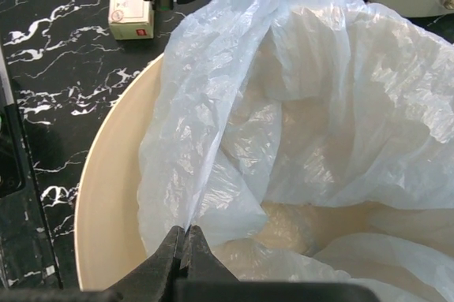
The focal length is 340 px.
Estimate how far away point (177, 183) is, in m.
0.160
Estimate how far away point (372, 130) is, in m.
0.201
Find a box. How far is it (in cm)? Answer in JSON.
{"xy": [133, 19], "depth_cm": 44.8}
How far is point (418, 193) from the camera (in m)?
0.193
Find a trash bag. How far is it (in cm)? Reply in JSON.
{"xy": [338, 147], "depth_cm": 22.4}
